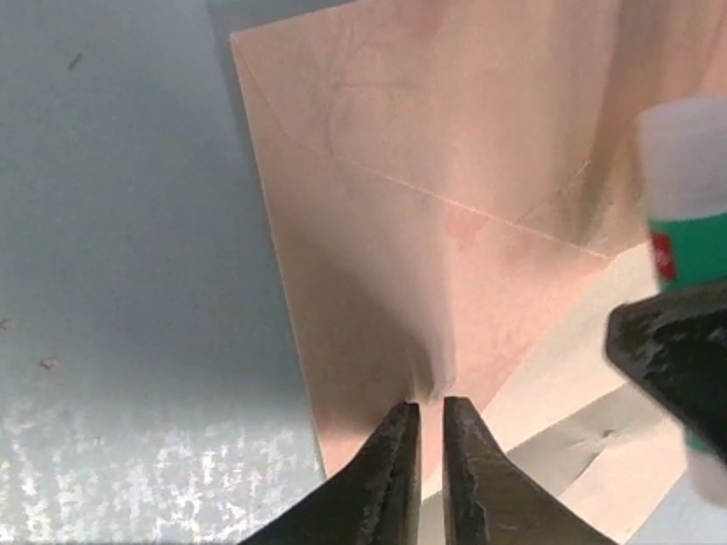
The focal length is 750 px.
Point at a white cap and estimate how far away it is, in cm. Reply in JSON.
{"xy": [691, 130], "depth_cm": 12.5}
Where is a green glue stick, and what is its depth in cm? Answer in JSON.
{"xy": [706, 231], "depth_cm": 12.6}
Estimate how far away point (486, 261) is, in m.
0.140
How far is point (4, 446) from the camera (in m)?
0.104
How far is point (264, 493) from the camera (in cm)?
14.0
